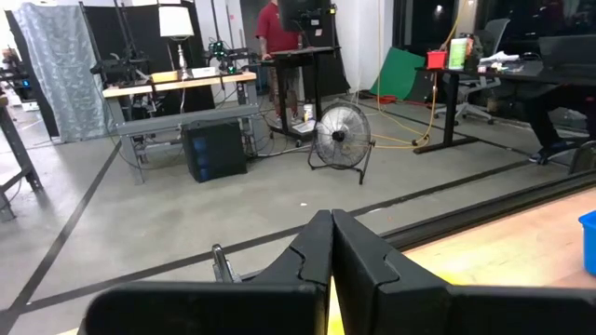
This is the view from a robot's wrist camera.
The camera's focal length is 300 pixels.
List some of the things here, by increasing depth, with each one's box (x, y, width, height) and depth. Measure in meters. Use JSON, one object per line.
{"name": "computer monitor", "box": [539, 34, 57, 35], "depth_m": 1.819}
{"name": "black floor fan", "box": [308, 102, 67, 83], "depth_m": 2.318}
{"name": "table lamp", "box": [158, 6, 36, 73], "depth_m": 2.334}
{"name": "red container", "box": [427, 51, 20, 18], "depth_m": 2.346}
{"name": "black box", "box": [182, 121, 65, 61], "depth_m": 2.479}
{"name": "yellow extension cord", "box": [372, 0, 88, 149], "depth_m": 3.050}
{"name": "office chair", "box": [435, 19, 75, 106], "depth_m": 3.260}
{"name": "gray curtain", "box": [13, 3, 99, 139], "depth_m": 3.353}

